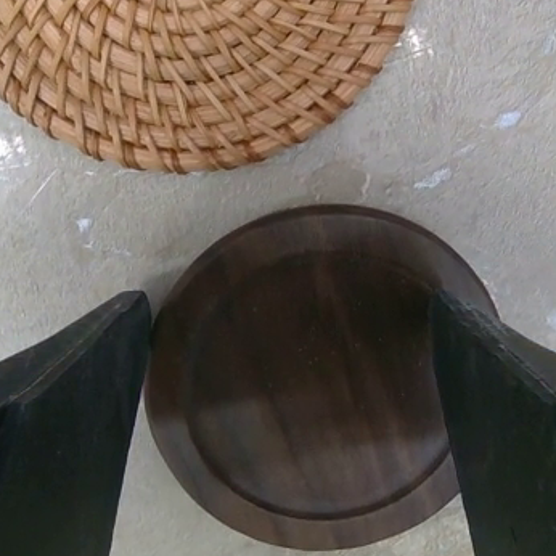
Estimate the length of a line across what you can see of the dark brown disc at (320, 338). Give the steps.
True size: about 8.8 cm
Endpoints: (278, 543), (347, 207)
Size in the image = sqrt((347 - 278)^2 + (543 - 207)^2) = 343 px
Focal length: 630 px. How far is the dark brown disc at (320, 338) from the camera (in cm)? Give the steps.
Distance = focal length * true size / size in the image = 630 * 8.8 / 343 = 16.2 cm
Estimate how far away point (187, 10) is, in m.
0.138
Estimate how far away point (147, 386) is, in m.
0.151
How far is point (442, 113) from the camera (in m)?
0.149
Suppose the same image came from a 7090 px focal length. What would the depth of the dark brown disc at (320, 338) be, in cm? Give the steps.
Distance = focal length * true size / size in the image = 7090 * 8.8 / 343 = 181.9 cm
